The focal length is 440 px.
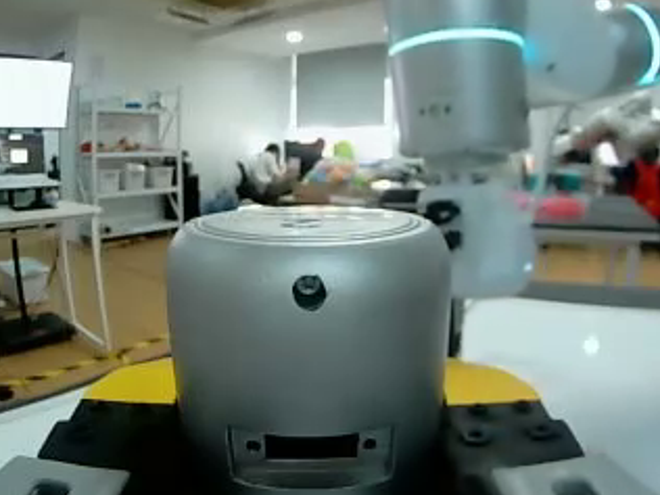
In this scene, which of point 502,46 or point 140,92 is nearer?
point 502,46

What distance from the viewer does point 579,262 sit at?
131.67 inches

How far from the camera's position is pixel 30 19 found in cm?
376.2

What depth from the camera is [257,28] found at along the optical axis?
468.1cm

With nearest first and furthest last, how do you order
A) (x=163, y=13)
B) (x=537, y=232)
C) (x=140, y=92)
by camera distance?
(x=537, y=232), (x=163, y=13), (x=140, y=92)

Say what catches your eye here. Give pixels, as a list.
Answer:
- probe (312,343)

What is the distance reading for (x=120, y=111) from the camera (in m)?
4.270

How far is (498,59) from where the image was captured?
248 millimetres

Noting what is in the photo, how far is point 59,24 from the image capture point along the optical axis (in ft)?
13.302

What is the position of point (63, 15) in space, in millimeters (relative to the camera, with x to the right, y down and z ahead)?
(-3047, -2497, 3831)

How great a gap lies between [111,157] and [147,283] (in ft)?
6.806

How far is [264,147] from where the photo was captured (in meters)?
6.106

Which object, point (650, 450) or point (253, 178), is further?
point (253, 178)

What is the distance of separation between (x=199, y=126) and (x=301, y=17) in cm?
195.8

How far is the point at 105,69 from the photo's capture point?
14.002 ft

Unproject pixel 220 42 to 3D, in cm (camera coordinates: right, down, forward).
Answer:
(-144.7, -264.4, 521.6)

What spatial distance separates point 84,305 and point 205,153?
10.817 ft

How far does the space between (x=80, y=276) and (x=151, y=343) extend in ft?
4.807
